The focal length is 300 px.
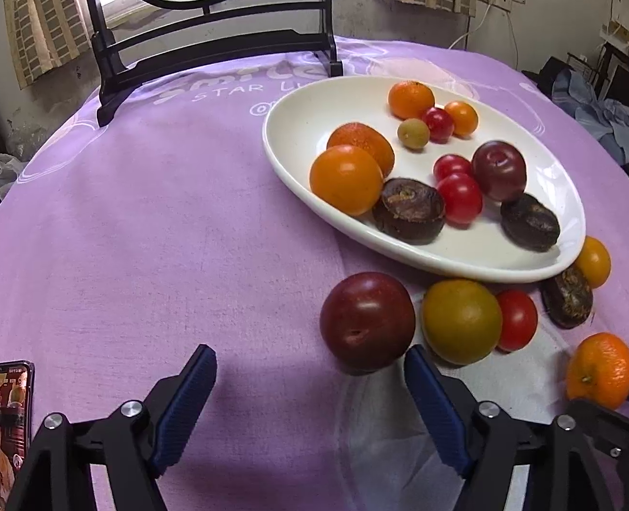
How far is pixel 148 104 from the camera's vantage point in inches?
12.71

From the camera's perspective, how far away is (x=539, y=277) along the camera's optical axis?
0.379 ft

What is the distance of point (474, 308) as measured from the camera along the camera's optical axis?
0.362ft

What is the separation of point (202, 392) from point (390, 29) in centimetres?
118.1

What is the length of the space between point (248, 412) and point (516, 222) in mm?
184

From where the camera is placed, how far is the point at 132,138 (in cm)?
26.1

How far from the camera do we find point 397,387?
122 mm

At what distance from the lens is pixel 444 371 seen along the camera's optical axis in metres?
0.125

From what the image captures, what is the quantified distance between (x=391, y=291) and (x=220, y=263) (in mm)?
98

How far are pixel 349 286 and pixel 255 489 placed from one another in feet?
0.314

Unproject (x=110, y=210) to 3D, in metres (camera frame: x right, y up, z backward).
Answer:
(-0.161, 0.038, -0.193)

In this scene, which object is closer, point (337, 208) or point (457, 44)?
point (337, 208)

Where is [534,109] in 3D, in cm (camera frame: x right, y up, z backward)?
(33.7, 23.0, -32.0)

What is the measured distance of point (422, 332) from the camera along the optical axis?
13.7cm

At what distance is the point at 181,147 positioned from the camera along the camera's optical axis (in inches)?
9.48

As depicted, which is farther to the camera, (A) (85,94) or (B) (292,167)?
(A) (85,94)

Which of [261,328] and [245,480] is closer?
[245,480]

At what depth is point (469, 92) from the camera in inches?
12.57

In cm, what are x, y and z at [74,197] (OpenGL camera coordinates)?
(-22.3, 5.8, -20.6)

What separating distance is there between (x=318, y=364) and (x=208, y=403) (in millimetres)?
54

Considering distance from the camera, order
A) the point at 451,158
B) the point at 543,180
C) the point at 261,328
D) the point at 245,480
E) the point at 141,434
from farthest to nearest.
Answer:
the point at 543,180
the point at 451,158
the point at 261,328
the point at 245,480
the point at 141,434

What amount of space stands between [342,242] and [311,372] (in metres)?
0.076

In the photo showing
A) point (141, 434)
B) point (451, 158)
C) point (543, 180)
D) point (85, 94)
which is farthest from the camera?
point (85, 94)
